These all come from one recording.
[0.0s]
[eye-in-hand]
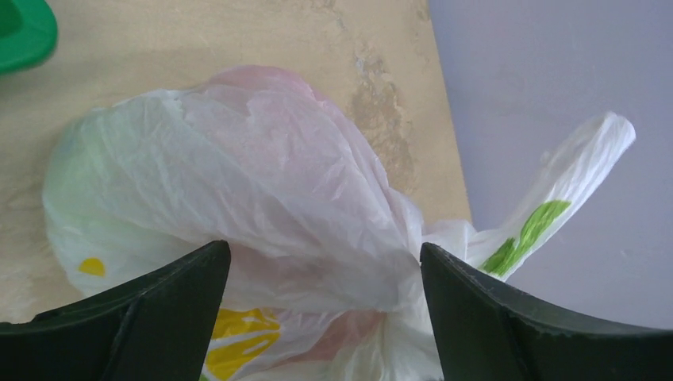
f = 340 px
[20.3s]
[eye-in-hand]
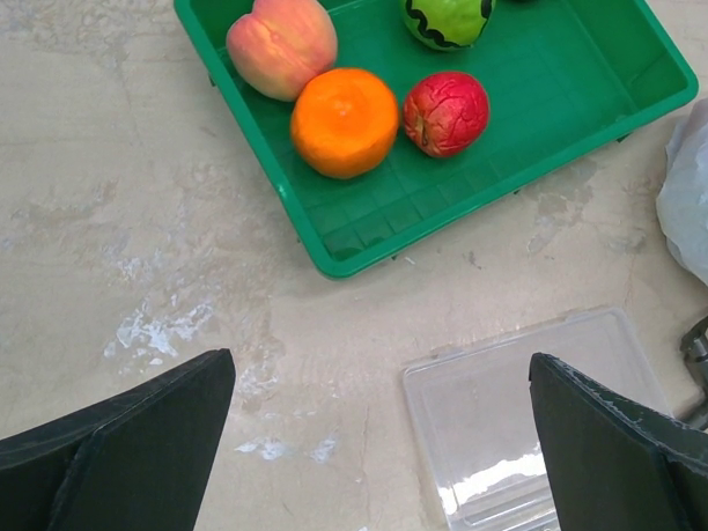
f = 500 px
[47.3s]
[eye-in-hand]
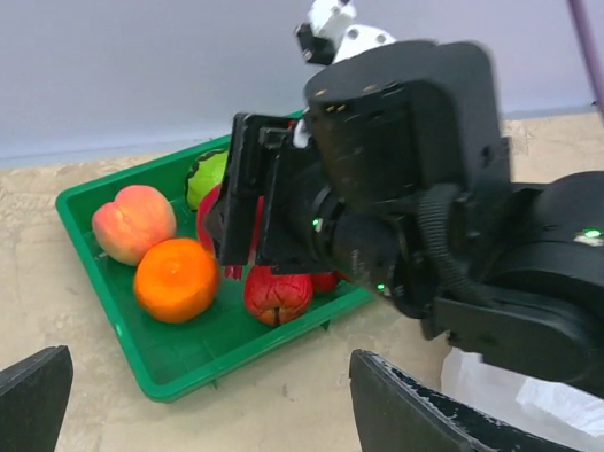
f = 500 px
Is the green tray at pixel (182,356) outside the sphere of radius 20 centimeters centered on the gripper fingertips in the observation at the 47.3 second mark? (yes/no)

Yes

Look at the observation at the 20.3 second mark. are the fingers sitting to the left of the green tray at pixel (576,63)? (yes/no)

Yes

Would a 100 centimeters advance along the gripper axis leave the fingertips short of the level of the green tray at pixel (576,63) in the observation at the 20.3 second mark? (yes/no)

No

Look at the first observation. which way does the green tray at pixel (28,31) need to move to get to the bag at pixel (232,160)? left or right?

Right

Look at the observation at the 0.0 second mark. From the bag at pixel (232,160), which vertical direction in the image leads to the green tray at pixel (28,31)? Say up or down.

Up

